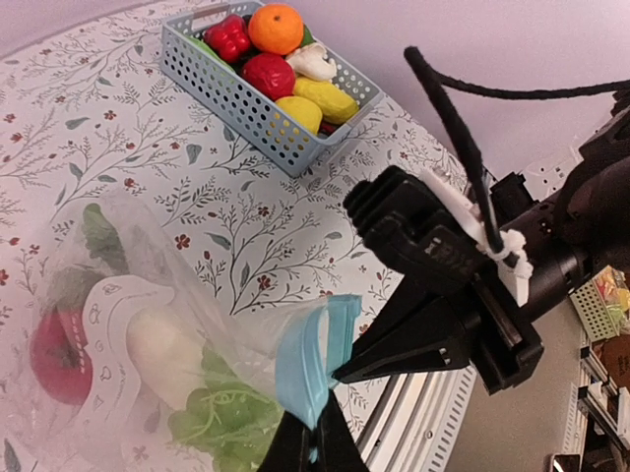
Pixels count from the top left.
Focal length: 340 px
Is it more than 26 cm from the camera to the surface at 168,21? (Y/N)
=> Y
how far between the red pepper @ 227,37 and the lemon @ 300,110
Give it in centimeters. Tell me briefly.
=> My estimate is 14.9 cm.
Quick check: how far is the surface at 439,33 from the surface at 31,321 in centimeters? Tell me briefly.
=> approx 80.0 cm
For this image, determine the depth of the red pepper @ 227,37. Give it in centimeters. Tell me briefly.
=> That's 38.7 cm.
the lemon @ 300,110 vs the surface at 462,31, which is further away
Tell me briefly.
=> The surface at 462,31, by depth.
